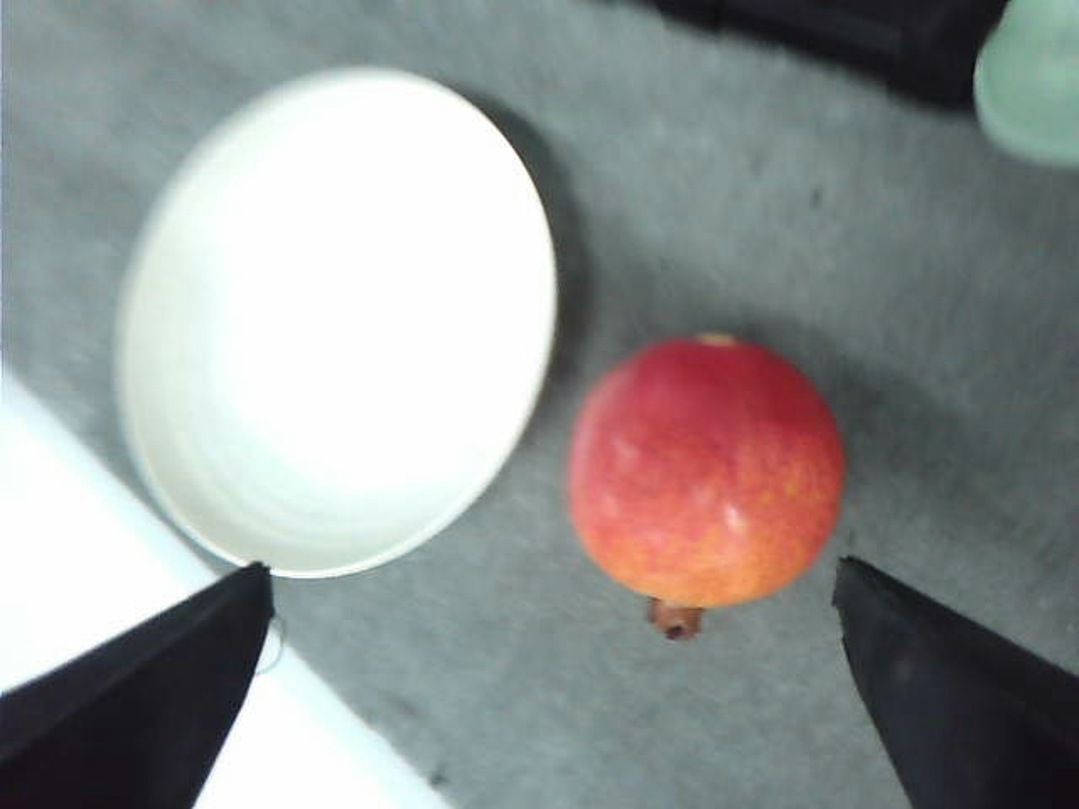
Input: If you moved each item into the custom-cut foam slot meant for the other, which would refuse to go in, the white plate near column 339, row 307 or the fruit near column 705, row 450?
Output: the white plate
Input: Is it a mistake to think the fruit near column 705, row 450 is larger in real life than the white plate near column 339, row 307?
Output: yes
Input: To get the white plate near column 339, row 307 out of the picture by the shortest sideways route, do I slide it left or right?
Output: left
